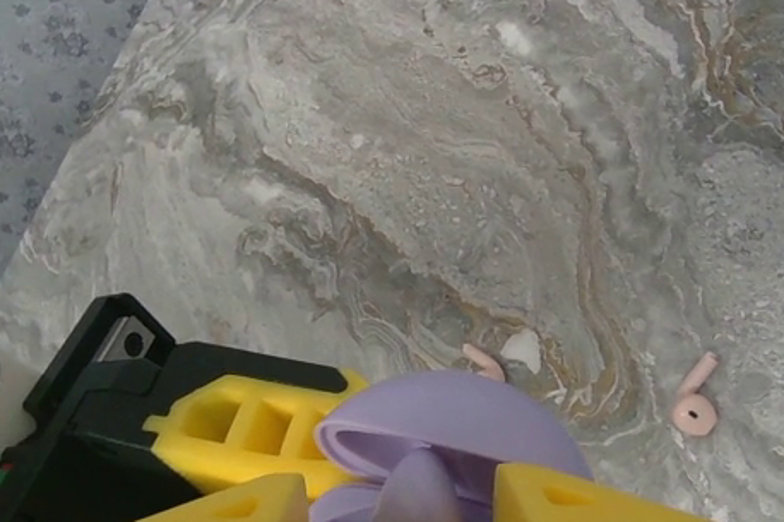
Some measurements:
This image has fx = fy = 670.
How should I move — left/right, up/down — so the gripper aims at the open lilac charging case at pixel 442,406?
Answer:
right by 0.3 inches, up by 0.1 inches
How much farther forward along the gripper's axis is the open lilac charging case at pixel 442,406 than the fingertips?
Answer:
0.7 inches
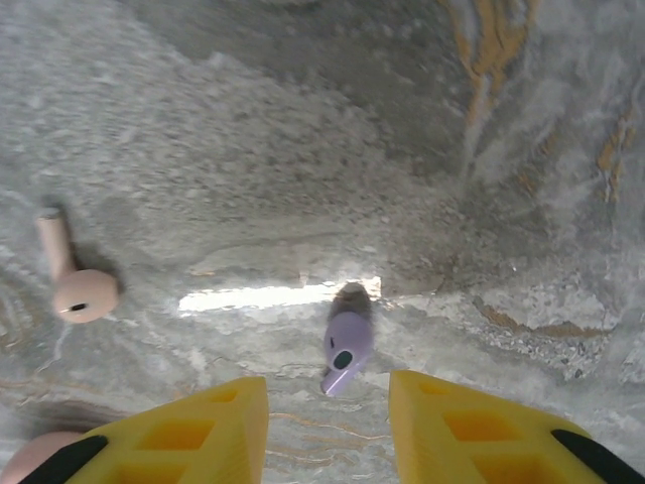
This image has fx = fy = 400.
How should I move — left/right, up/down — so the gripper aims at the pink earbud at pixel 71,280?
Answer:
left by 2.8 inches, up by 0.7 inches
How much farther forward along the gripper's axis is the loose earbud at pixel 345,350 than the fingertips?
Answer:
0.6 inches
